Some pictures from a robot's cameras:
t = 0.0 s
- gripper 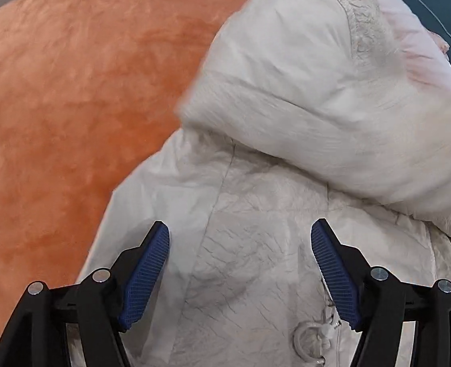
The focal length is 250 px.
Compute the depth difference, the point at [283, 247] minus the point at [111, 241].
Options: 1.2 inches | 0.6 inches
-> 1.2 inches
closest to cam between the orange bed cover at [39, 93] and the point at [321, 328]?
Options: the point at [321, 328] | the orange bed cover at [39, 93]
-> the point at [321, 328]
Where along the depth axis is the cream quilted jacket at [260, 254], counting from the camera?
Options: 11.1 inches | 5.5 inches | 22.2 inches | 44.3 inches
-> 5.5 inches
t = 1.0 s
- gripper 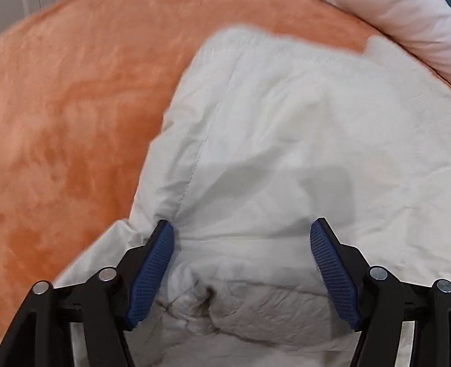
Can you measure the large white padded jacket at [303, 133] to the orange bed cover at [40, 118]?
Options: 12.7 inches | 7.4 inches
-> 7.4 inches
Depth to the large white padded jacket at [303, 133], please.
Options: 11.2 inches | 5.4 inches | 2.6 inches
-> 5.4 inches
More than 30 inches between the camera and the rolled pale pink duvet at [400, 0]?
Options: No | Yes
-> No
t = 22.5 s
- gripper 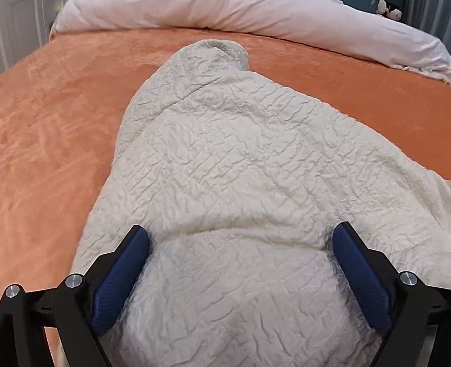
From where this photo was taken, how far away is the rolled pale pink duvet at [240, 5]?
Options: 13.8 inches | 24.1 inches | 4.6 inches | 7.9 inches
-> 24.1 inches
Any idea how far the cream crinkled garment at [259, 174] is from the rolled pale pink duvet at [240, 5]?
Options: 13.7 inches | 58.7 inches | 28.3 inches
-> 28.3 inches
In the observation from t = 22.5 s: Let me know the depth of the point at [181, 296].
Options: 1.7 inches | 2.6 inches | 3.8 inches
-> 3.8 inches
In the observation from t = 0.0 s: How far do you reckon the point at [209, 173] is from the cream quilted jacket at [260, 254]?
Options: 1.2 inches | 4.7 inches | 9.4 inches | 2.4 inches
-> 2.4 inches
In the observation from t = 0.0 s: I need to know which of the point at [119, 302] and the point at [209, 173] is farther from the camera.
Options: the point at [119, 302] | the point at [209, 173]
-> the point at [209, 173]
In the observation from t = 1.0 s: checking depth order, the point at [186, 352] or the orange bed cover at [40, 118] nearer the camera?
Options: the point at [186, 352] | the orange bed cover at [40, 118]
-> the point at [186, 352]
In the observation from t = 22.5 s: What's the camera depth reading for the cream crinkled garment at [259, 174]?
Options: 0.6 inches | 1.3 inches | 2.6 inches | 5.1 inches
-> 5.1 inches
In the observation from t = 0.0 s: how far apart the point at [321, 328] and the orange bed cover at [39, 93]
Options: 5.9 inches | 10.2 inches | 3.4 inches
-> 10.2 inches
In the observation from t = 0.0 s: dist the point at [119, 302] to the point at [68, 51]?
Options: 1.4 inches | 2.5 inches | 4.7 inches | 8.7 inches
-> 8.7 inches
